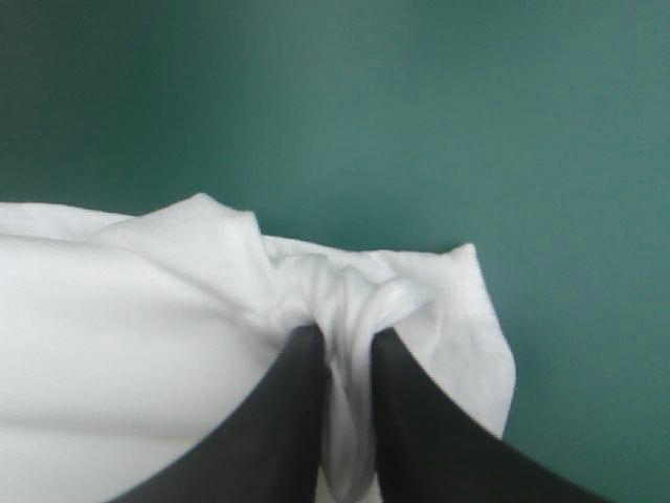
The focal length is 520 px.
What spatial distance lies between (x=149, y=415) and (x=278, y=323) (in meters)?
0.047

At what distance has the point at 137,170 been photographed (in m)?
0.162

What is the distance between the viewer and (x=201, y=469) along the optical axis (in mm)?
67

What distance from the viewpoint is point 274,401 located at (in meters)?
0.085

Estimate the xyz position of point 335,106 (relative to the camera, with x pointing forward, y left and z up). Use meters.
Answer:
(0.160, -0.001, 0.037)

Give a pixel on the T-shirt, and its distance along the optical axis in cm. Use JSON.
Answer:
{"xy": [351, 347], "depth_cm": 11.4}

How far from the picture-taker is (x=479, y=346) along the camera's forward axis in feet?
0.458

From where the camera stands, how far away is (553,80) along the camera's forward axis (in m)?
0.156

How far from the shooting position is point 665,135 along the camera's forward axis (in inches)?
6.07

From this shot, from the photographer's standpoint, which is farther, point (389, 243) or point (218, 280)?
point (389, 243)

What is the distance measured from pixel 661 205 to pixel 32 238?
0.179 meters

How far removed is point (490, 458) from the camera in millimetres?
68

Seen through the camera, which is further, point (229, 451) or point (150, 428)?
point (150, 428)

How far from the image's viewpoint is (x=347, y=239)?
15.8cm

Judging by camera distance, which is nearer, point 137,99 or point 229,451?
point 229,451

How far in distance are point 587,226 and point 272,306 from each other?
96 millimetres

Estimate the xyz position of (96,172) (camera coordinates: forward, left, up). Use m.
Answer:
(0.163, 0.074, 0.017)

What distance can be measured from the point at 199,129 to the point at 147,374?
0.242 feet
